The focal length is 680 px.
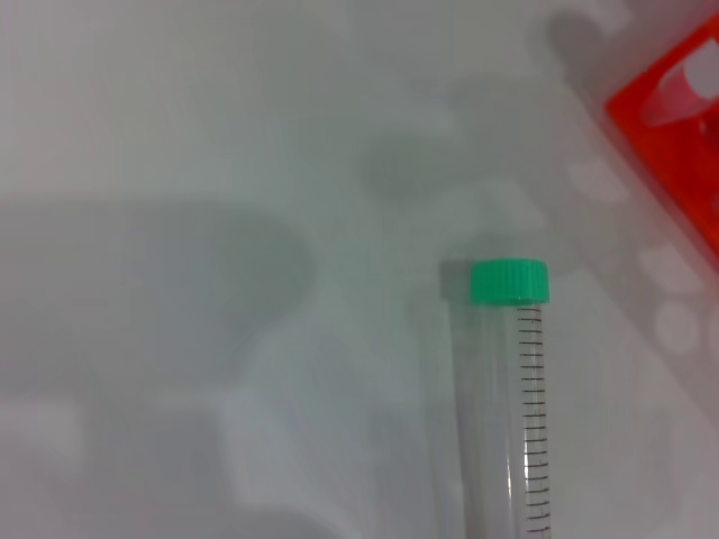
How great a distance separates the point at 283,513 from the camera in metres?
0.175

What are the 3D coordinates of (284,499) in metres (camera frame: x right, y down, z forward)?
(-0.017, 0.058, 0.176)

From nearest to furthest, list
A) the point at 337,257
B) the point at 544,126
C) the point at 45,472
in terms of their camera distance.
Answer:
the point at 45,472, the point at 337,257, the point at 544,126

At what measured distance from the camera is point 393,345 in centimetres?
19.2

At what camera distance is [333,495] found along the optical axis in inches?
7.06

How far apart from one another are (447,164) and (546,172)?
33mm

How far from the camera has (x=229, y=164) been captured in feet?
0.628

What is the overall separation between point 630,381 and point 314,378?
3.84 inches

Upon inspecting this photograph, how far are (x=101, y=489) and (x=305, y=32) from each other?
0.138 m

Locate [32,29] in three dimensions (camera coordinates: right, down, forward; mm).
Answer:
(-86, -65, 185)

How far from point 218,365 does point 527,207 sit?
0.345 feet

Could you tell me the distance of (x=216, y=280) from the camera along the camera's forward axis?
184 mm

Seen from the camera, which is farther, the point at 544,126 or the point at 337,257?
the point at 544,126

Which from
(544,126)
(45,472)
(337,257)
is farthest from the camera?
(544,126)

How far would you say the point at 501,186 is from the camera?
21.2cm

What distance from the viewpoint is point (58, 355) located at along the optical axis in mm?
170

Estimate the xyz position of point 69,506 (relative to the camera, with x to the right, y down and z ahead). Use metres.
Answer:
(-0.067, 0.056, 0.164)

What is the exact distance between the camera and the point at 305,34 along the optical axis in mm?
206

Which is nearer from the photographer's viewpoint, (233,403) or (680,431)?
(233,403)

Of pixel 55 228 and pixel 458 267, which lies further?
pixel 458 267

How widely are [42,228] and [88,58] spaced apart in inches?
1.92

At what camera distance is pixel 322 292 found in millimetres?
190

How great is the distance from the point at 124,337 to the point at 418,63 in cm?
12.0
